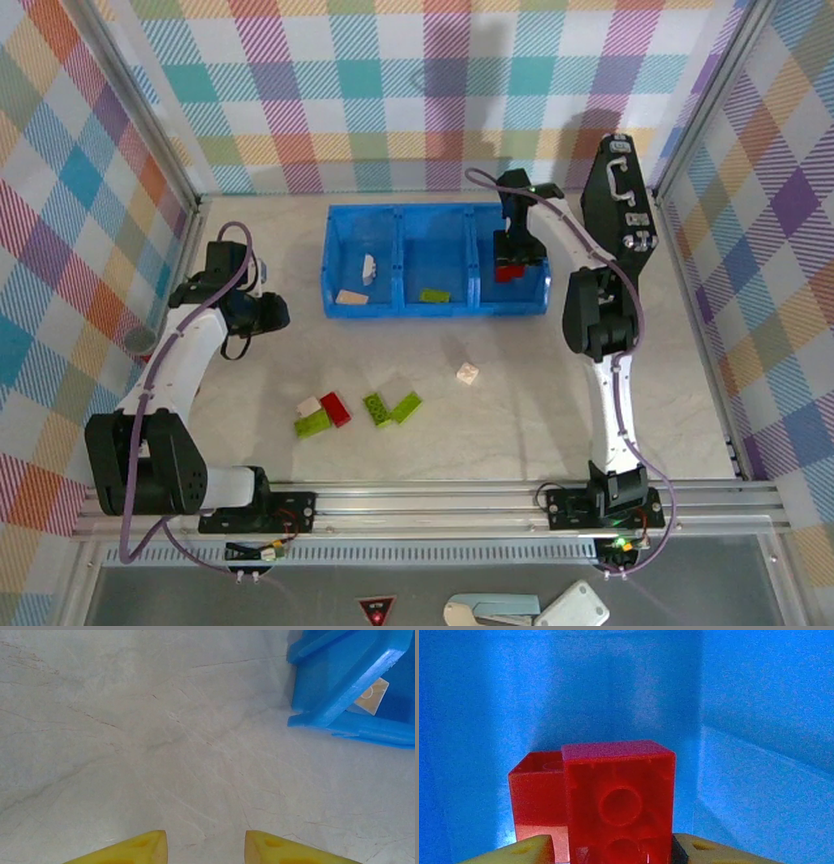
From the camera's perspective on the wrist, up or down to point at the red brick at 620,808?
Up
